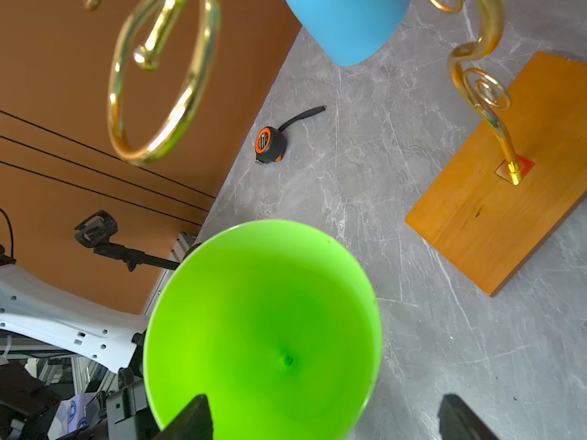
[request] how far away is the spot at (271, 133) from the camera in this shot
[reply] About 0.556 meters
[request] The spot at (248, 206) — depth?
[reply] About 0.611 meters
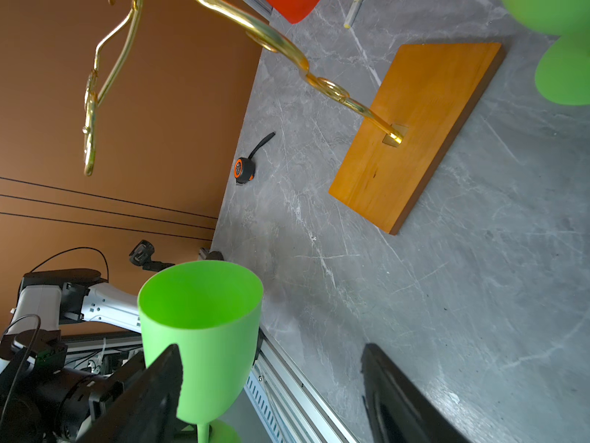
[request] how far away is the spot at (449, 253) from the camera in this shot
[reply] About 0.291 meters
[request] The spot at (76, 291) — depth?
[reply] About 0.450 meters
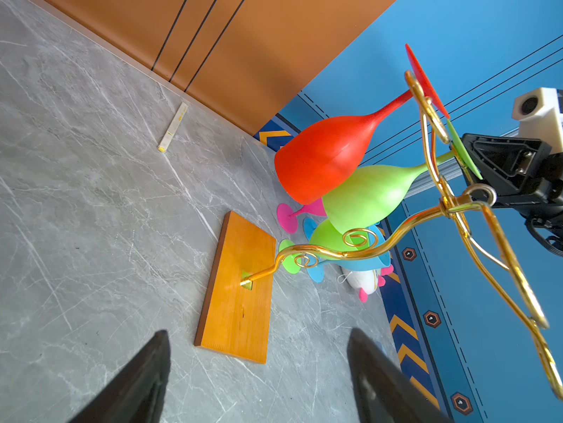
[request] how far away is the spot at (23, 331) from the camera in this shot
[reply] About 0.205 meters
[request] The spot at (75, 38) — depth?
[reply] About 0.343 meters
